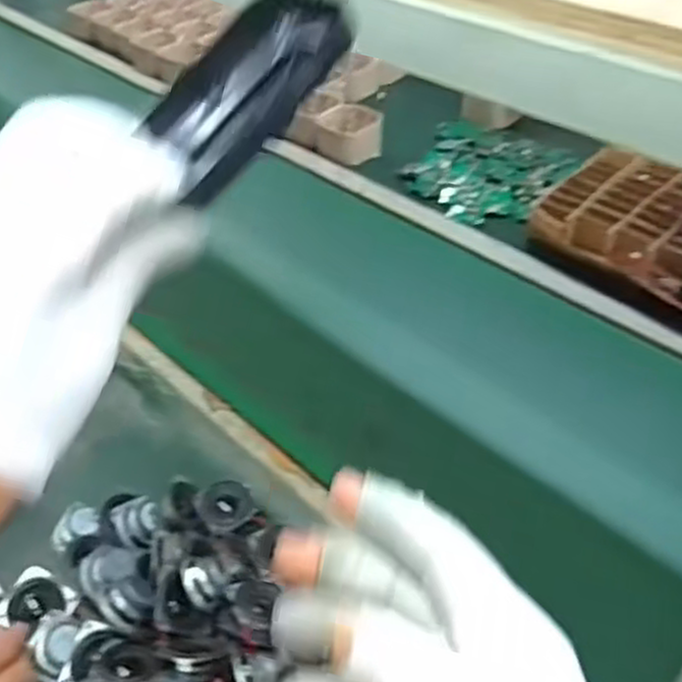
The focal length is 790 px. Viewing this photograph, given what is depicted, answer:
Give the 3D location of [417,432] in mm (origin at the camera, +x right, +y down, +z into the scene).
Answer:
(79, 93, 845)

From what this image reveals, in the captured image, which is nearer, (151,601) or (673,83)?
(673,83)

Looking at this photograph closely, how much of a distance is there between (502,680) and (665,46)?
10.04 inches

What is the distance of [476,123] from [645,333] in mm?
501

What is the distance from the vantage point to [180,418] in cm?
84.2

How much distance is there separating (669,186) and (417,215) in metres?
0.33

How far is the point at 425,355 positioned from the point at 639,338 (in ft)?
0.89

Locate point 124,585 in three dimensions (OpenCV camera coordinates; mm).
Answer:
(-175, 195, 647)

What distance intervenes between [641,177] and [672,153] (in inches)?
29.80

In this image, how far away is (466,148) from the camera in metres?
1.22

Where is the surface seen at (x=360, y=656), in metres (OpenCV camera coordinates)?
(0.006, 0.099, 0.264)

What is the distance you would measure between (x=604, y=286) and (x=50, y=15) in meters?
1.59

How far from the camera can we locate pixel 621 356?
3.104 feet

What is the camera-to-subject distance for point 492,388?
1038 mm

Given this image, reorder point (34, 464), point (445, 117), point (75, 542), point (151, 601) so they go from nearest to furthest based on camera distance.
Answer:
1. point (34, 464)
2. point (151, 601)
3. point (75, 542)
4. point (445, 117)

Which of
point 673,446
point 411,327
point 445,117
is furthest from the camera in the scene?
point 445,117

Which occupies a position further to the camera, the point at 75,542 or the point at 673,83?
the point at 75,542

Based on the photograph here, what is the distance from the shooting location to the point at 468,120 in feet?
4.29

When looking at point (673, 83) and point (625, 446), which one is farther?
point (625, 446)

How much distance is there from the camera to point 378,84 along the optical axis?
4.576 ft

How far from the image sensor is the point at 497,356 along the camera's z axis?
3.409 feet

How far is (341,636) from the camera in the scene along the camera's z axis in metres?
0.27

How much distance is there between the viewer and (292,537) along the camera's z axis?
311 mm
